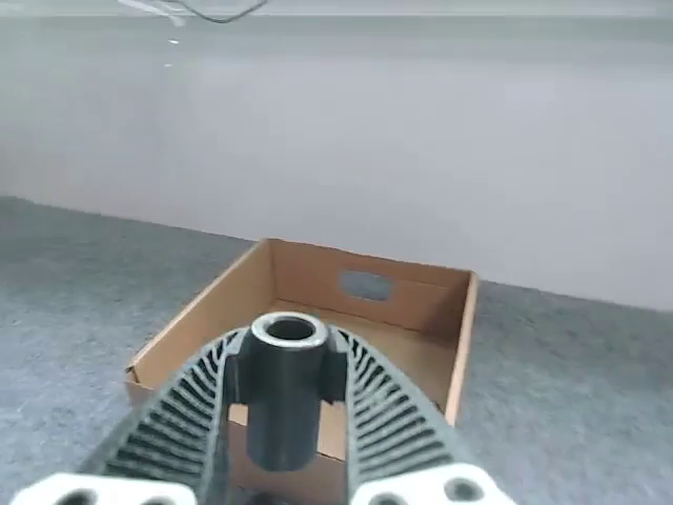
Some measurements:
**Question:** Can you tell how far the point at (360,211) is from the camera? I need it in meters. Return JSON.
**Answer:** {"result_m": 0.488}

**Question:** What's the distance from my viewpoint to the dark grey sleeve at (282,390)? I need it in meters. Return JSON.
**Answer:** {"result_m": 0.112}

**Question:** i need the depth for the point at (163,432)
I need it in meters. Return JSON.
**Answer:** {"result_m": 0.085}

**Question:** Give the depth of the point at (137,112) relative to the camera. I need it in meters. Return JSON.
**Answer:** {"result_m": 0.543}

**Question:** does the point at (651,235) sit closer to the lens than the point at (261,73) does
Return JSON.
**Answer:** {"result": true}

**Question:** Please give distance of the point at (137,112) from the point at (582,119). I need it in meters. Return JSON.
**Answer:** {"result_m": 0.451}

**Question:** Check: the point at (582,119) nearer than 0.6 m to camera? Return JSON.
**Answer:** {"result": true}

